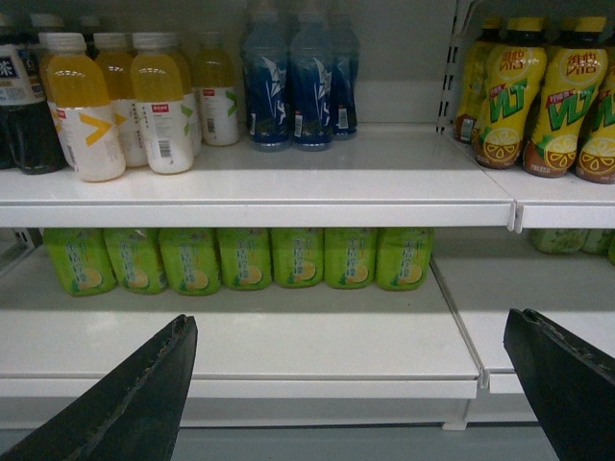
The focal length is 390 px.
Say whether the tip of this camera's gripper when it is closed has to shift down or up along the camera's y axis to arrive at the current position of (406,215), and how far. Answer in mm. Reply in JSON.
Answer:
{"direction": "up", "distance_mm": 51}

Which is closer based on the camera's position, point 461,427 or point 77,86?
point 77,86

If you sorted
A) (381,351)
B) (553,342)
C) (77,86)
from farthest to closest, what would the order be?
1. (381,351)
2. (77,86)
3. (553,342)

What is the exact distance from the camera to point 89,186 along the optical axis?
0.520 metres

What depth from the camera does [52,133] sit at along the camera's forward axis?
1.819 ft

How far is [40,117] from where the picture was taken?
53.8cm

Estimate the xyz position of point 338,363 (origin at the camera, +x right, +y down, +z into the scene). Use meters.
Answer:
(0.037, 0.194, 0.590)

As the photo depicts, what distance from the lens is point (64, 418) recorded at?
0.065 m

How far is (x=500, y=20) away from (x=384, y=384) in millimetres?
605

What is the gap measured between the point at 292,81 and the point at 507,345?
0.586m

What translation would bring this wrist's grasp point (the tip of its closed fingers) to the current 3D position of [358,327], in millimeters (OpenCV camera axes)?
(65, 131, 550)

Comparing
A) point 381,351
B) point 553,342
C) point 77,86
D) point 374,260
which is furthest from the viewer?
point 374,260

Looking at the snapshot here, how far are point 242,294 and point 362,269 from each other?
0.229 metres

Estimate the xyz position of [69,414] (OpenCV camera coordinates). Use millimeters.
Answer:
(-42, 31, 66)

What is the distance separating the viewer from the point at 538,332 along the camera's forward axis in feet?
0.288

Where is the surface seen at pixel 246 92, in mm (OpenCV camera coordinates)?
(-113, -240, 632)

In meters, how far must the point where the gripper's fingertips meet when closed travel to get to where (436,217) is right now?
0.412

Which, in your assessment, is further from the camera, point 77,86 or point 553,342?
point 77,86

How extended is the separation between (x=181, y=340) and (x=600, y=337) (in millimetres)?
750

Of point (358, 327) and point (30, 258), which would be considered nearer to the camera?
point (358, 327)

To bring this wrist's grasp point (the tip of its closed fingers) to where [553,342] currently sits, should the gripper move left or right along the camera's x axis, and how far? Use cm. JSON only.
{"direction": "right", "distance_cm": 4.3}

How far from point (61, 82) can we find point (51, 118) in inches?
4.04

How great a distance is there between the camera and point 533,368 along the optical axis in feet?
0.290

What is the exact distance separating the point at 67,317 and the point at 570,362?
2.547ft

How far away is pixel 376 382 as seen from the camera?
0.569m

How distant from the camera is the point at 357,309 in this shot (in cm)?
68.8

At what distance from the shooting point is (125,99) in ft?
1.749
